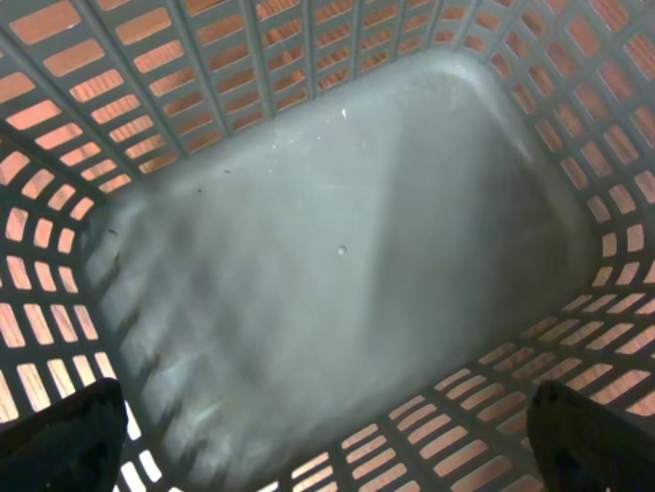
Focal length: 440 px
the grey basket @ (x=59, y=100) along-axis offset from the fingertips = 15 cm
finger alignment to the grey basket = left by 13 cm and up by 4 cm
